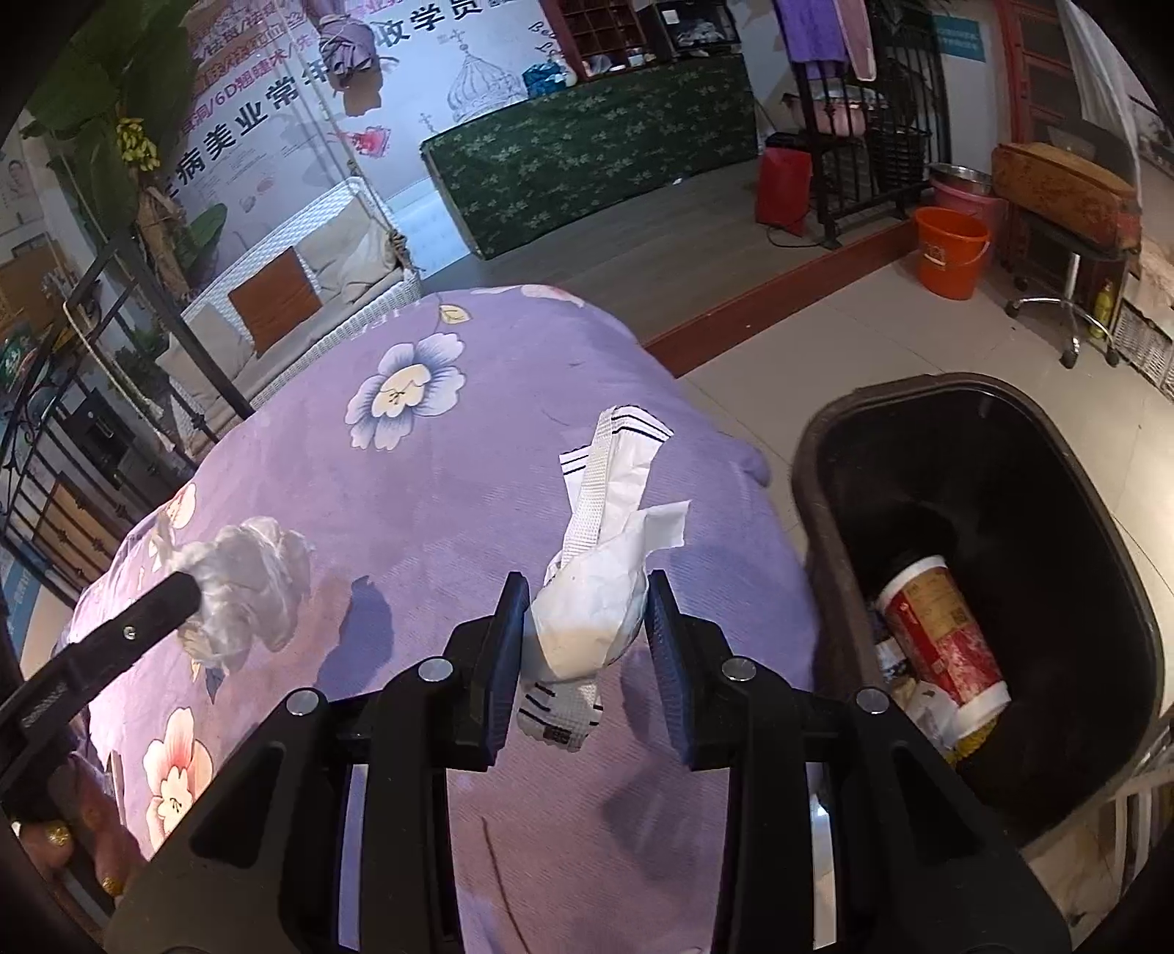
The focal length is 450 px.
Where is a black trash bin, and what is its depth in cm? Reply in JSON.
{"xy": [952, 465], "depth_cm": 27.1}
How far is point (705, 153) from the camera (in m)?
2.047
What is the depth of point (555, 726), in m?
0.101
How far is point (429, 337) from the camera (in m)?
0.411
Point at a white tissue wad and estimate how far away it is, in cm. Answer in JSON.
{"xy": [585, 617], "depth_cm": 10.0}
